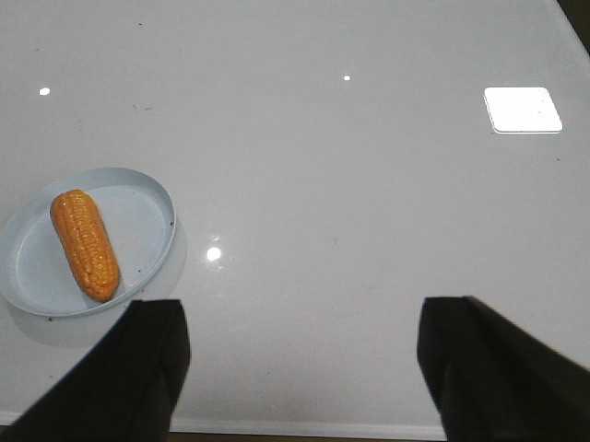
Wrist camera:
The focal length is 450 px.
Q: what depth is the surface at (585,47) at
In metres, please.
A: 0.671 m.
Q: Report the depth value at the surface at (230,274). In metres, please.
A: 0.457 m.
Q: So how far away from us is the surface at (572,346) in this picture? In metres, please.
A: 0.397 m.
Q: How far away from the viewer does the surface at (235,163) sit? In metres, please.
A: 0.549 m.
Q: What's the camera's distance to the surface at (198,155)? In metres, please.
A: 0.562 m.
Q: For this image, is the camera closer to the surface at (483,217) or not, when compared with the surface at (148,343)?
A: No.
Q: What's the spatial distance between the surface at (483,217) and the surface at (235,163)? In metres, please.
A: 0.286 m.
